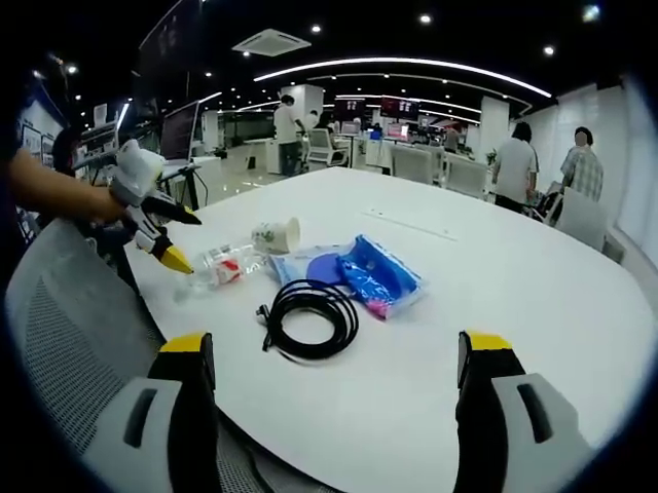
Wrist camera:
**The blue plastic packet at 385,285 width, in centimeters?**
Around 9 cm

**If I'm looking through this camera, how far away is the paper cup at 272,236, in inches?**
Around 16 in

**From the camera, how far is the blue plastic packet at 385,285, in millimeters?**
Around 322 mm

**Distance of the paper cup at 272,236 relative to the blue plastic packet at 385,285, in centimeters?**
Around 22 cm

